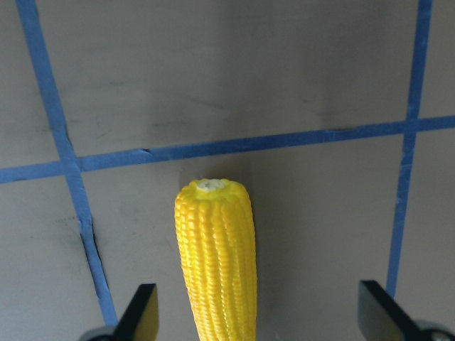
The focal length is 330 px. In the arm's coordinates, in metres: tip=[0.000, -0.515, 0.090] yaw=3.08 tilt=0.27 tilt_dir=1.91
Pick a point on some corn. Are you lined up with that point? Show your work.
Corn: pixel (214, 216)
Spot straight below the gripper: (240, 237)
Offset right in the image: about -0.016 m
Offset up in the image: about 0.015 m
Image right, in the arm's axes = (cos(yaw), sin(yaw)) = (cos(3.08), sin(3.08)) = (-0.998, 0.062)
Image up, in the arm's axes = (-sin(yaw), cos(yaw)) = (-0.062, -0.998)
Move = offset right * image right + offset up * image up = -0.016 * (-0.998, 0.062) + 0.015 * (-0.062, -0.998) = (0.015, -0.016) m
Goal = tip + move = (0.000, -0.515) + (0.015, -0.016) = (0.015, -0.531) m
Distance to move = sqrt(0.015^2 + (-0.016)^2) = 0.022 m
Lined up (within 0.02 m)? 0.022 >= 0.02, so no
